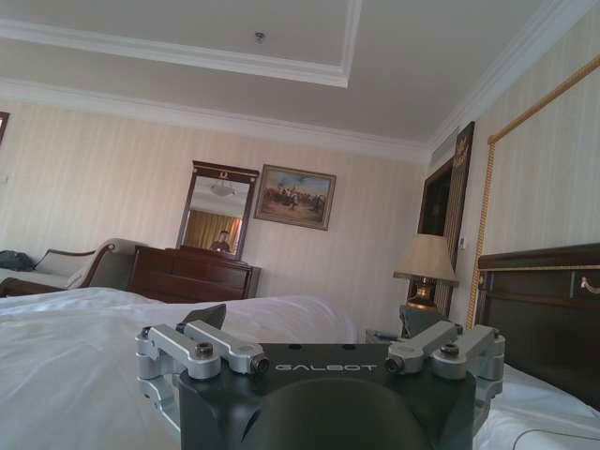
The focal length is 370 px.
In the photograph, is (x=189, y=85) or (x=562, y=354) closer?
(x=562, y=354)

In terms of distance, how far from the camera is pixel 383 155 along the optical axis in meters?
3.87

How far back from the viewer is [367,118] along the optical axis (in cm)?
350.6

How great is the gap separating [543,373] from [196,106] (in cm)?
375.6

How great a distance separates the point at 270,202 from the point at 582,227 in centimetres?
285.8

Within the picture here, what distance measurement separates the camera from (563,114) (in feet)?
5.26

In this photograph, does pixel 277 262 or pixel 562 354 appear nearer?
pixel 562 354

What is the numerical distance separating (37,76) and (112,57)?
1.39 metres

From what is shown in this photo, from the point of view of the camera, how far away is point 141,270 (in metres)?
3.40

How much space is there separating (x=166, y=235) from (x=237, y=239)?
775 mm

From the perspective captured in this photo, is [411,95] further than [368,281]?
No

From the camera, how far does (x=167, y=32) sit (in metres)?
2.87

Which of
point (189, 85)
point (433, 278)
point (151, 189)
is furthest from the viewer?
point (151, 189)

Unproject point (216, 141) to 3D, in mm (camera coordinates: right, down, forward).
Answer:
(-864, -941, 3998)

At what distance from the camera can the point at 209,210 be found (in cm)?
386.7

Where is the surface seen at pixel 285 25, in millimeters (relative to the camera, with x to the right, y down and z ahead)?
(-70, -1416, 2562)

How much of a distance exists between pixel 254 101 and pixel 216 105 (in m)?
0.49

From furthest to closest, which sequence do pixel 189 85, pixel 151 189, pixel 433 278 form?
1. pixel 151 189
2. pixel 189 85
3. pixel 433 278

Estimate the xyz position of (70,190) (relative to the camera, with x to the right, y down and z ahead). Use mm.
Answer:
(-2469, -404, 4012)

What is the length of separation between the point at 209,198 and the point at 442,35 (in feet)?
8.51

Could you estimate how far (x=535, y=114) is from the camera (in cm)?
184.5

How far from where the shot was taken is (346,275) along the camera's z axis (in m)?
3.73

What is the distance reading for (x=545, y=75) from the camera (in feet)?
5.97
